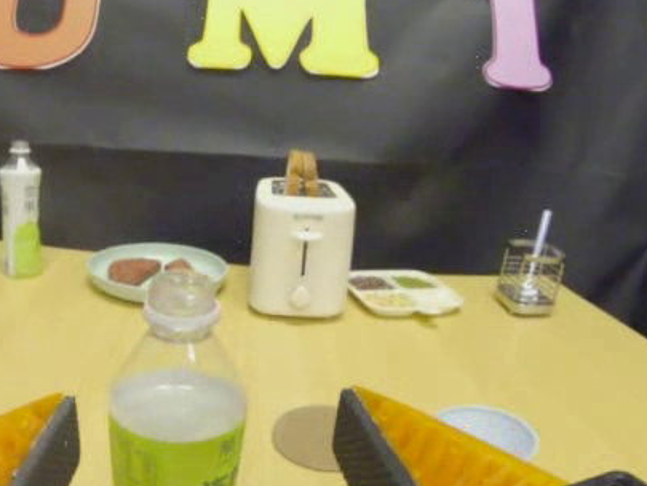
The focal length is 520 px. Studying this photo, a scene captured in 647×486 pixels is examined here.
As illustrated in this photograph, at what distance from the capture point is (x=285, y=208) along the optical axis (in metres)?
0.59

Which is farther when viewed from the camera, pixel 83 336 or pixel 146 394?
pixel 83 336

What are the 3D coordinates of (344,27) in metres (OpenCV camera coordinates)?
(0.054, -0.432, 0.846)

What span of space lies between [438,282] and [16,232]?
24.58 inches

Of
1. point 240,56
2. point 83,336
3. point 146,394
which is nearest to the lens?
point 146,394

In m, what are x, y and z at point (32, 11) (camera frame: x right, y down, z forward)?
(-0.507, -0.481, 0.732)

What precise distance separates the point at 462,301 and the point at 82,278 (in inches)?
21.29

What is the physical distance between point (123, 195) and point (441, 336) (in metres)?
0.58

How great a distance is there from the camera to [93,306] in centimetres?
57.6

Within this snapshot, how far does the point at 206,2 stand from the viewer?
0.80 m

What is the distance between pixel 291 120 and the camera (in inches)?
33.94

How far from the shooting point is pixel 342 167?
34.92 inches

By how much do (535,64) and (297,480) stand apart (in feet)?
3.05

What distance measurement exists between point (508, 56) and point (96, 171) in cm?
81.1

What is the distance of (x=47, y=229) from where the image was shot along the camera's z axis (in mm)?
826

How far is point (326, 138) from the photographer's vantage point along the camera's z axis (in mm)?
875

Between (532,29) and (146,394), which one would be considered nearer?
(146,394)

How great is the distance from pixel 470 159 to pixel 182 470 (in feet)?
2.82

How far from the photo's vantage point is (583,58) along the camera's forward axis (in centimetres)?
91.7

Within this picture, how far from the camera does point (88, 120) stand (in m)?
0.80

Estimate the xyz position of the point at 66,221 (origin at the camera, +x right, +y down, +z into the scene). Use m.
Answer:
(-0.451, -0.038, 0.830)

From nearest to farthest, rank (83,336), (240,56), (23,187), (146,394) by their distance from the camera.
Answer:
(146,394) < (83,336) < (23,187) < (240,56)

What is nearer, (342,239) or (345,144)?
(342,239)
